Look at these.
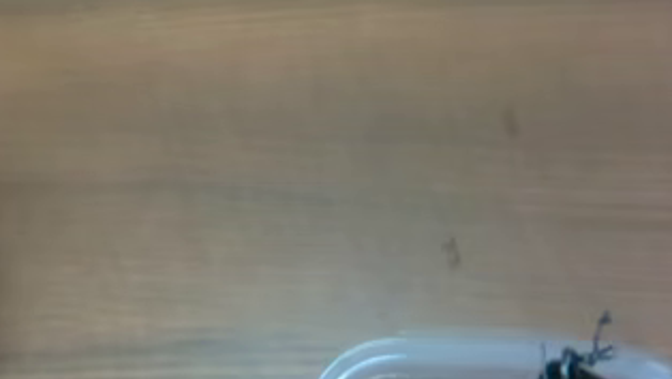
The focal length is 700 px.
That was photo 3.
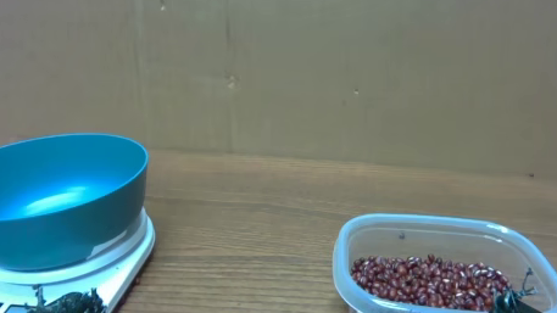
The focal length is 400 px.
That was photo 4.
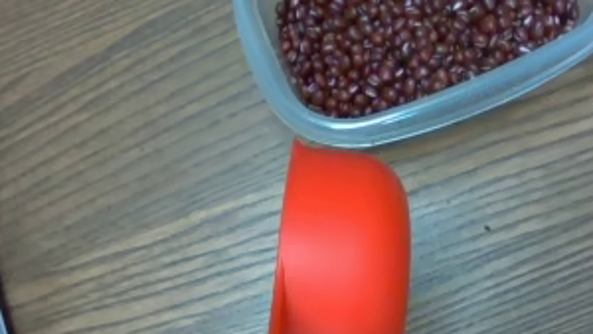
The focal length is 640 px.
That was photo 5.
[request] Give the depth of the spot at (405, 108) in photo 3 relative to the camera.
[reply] 17.9 inches
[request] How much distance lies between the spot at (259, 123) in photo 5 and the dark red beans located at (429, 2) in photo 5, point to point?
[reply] 4.2 inches
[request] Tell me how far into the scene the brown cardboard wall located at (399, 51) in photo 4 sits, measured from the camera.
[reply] 21.9 inches
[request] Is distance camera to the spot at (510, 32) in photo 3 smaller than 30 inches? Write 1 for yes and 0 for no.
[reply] 1
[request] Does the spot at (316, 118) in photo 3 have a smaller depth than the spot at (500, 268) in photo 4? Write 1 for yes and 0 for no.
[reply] 0
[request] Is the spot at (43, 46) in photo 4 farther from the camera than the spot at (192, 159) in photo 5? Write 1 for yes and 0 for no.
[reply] 1
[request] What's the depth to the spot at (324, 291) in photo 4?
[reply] 14.1 inches
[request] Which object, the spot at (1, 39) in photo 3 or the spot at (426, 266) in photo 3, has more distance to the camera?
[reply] the spot at (1, 39) in photo 3
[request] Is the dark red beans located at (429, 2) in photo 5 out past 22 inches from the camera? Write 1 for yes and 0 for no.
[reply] 0
